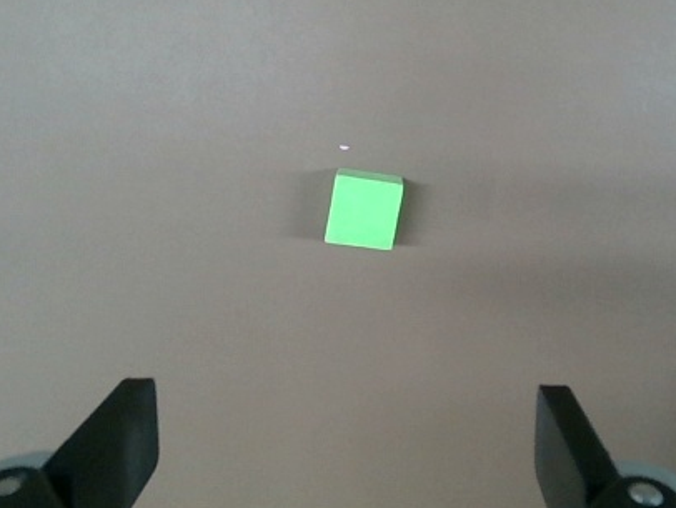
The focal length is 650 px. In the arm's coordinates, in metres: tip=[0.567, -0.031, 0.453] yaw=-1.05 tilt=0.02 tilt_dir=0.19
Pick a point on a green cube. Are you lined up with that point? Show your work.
Green cube: pixel (367, 199)
Spot straight below the gripper: (374, 213)
Gap right in the image ~ -0.006 m
Gap up in the image ~ 0.012 m
Image right, in the arm's axes = (cos(yaw), sin(yaw)) = (cos(-1.05), sin(-1.05)) = (0.498, -0.867)
Image up, in the arm's axes = (-sin(yaw), cos(yaw)) = (0.867, 0.498)
Move = gap right * image right + gap up * image up = -0.006 * (0.498, -0.867) + 0.012 * (0.867, 0.498) = (0.007, 0.011) m
Target = tip + move = (0.567, -0.031) + (0.007, 0.011) = (0.574, -0.020) m
Length of the move = sqrt(0.007**2 + 0.011**2) = 0.013 m
Lined up (within 0.02 m)? 0.013 < 0.02, so yes
